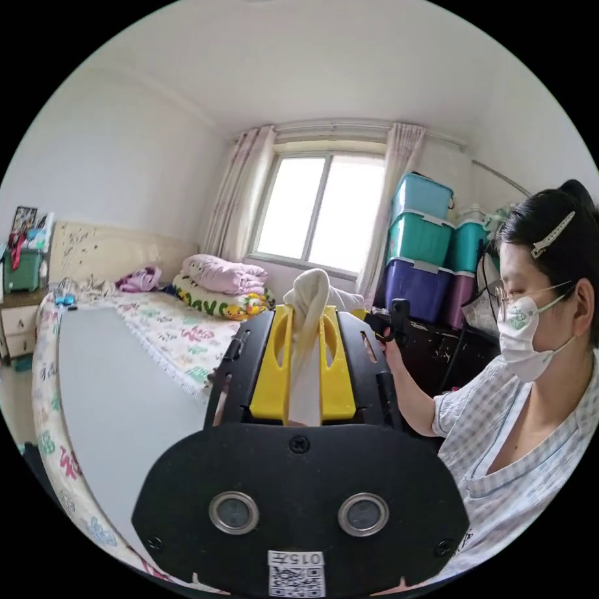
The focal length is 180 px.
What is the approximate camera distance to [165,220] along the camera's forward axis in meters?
1.803

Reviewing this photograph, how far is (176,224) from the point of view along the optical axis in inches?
77.44

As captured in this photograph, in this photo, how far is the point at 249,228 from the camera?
2.089 m

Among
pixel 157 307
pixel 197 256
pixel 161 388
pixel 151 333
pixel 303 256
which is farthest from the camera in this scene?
pixel 303 256

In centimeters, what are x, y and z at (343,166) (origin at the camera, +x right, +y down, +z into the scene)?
(51.1, -158.7, 180.1)

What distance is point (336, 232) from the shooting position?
1.894 m

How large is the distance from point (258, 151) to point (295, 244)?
4.449ft

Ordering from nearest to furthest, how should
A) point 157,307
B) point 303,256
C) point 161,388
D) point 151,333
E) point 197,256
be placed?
point 161,388 < point 151,333 < point 157,307 < point 197,256 < point 303,256

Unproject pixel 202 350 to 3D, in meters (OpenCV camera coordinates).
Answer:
(-0.497, 0.258, 0.836)

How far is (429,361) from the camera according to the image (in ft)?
3.012

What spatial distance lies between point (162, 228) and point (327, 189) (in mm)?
2073

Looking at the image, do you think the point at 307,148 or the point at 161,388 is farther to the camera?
the point at 307,148

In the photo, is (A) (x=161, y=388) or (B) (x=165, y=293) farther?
(B) (x=165, y=293)

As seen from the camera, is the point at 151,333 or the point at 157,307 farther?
the point at 157,307

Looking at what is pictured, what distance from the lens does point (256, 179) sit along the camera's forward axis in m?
1.935

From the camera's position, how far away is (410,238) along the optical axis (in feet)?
3.243

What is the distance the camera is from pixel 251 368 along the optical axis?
76mm

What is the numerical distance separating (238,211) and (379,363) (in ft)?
7.565

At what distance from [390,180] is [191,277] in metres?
2.095

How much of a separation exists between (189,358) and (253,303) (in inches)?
32.90

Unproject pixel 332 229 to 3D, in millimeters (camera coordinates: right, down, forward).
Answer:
(366, -771, 1908)

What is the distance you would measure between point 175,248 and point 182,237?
20.0 cm

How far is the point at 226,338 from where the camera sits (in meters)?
1.054
